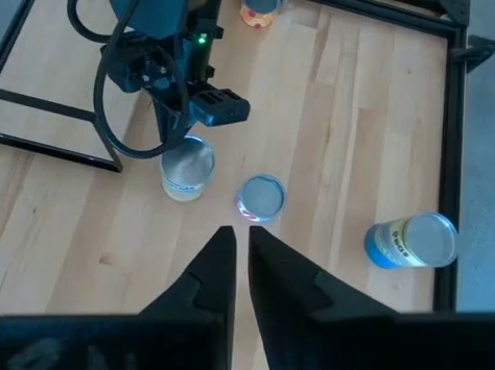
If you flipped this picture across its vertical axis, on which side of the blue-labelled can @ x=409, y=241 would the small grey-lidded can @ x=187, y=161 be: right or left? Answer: Right
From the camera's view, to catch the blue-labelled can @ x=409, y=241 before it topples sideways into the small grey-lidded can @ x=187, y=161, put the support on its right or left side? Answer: Left
